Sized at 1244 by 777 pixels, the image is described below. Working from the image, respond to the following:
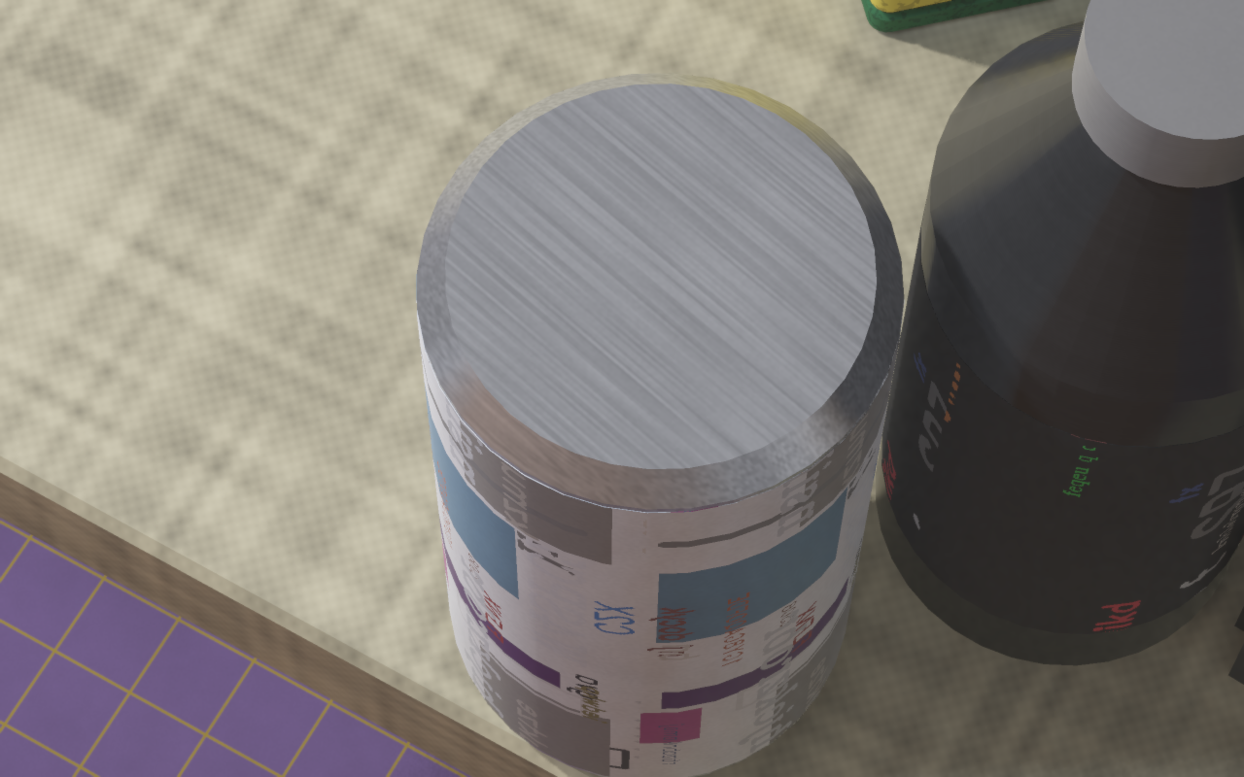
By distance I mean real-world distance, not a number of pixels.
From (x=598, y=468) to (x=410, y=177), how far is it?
0.17 meters

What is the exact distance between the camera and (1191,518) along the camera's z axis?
51.2 cm

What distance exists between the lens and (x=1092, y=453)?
48.7 cm

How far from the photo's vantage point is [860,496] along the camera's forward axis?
48.9 cm

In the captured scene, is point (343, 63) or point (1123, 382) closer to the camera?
point (1123, 382)

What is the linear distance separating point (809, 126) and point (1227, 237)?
2.33 inches

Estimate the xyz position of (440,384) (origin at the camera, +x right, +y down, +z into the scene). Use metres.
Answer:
(-0.024, -0.001, 0.455)

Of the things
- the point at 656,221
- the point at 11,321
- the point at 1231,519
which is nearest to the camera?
the point at 656,221

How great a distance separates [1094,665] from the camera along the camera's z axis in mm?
564

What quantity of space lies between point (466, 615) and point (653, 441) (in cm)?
9.1

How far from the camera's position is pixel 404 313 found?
59.1cm

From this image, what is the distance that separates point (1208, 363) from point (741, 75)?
165 millimetres

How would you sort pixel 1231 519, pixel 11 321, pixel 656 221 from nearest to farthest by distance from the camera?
pixel 656 221, pixel 1231 519, pixel 11 321

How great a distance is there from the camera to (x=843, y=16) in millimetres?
616

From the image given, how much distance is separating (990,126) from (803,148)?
2.8cm

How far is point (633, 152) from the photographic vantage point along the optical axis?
1.527ft

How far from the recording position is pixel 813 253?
0.46m

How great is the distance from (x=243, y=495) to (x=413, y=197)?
0.06m

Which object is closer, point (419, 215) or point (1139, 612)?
point (1139, 612)

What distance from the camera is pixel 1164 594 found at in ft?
1.78

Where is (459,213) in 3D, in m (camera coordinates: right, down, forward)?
(-0.022, -0.024, 0.461)

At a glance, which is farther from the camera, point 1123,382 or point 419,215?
point 419,215

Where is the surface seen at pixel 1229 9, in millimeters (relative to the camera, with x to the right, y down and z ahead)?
(79, -49, 442)
